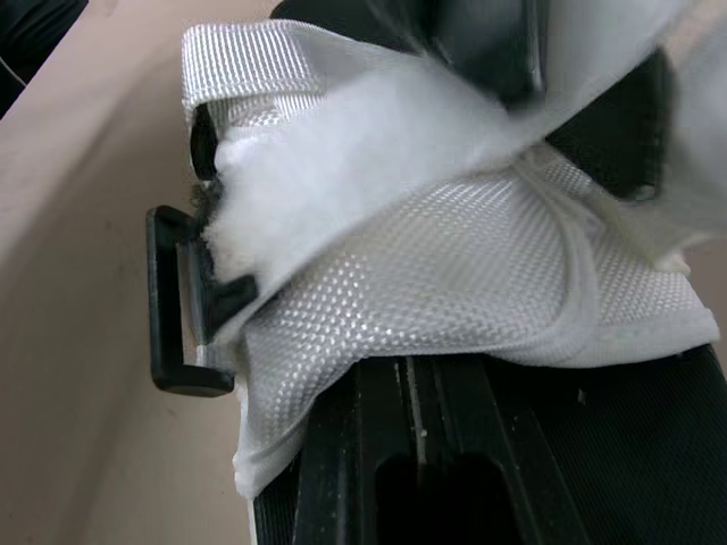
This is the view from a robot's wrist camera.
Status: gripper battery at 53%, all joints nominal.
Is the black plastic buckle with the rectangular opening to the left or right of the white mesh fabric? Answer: Left
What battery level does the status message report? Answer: 53%
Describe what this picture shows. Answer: A close-up of white mesh fabric with fuzzy white straps and black plastic buckles, with black gripper parts at the edge, over a plain beige surface.
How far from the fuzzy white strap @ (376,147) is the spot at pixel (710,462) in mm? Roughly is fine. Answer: 79 millimetres or so.
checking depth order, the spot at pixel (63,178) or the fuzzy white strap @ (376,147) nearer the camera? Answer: The nearer one is the fuzzy white strap @ (376,147).
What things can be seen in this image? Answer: White mesh fabric, fuzzy white straps, black buckles, black gripper parts, beige surface
